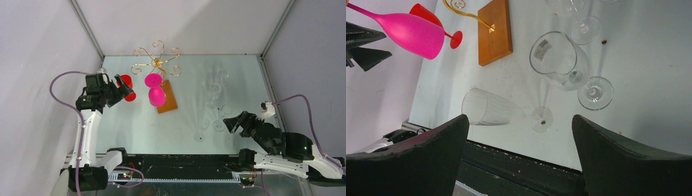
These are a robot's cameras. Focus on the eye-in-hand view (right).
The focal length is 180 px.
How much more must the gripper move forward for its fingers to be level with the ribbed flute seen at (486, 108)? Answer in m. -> about 0.058 m
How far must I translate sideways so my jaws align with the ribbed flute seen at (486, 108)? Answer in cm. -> 4.4 cm to the left
